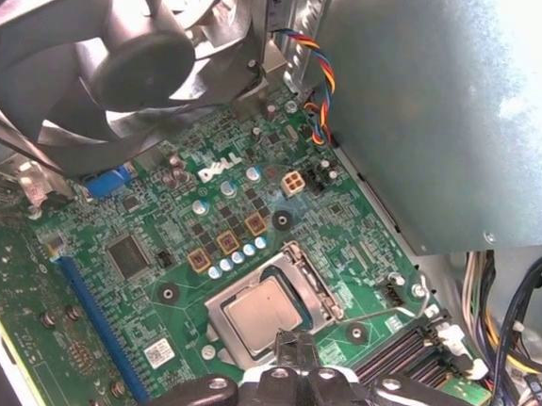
the cpu at (257, 315) observed depth = 7.9 in
excess range of the spot at pixel (417, 75) relative to the fan at (133, 55) = 1.2 in
3D dist the grey metal box at (443, 111) to the fan at (133, 55) = 4.3 in
the grey metal box at (443, 111) depth from viewpoint = 5.4 in
camera-to-spot at pixel (291, 213) distance = 8.6 in
estimated depth of the spot at pixel (31, 203) = 8.1 in
